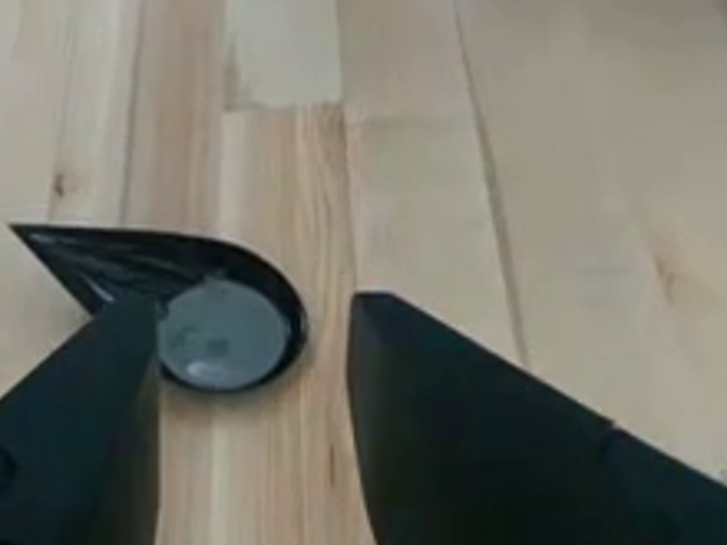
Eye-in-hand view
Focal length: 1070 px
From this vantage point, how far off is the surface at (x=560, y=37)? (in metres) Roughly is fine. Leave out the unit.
0.39
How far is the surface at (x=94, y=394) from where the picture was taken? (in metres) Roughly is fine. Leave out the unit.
0.08
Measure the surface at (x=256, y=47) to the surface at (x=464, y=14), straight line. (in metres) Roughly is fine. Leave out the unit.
0.08
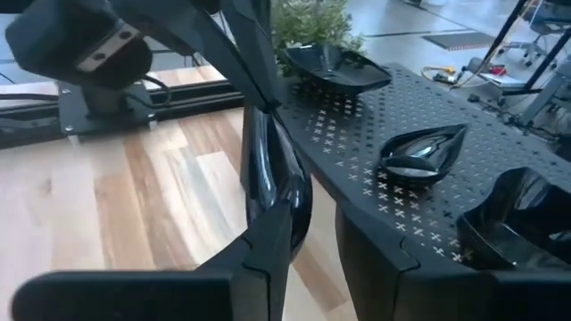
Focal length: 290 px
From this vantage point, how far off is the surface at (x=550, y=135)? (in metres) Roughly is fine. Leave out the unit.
2.35
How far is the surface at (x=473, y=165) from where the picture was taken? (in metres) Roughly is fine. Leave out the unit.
0.25
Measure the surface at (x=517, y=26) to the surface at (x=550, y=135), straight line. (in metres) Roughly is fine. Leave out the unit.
1.86
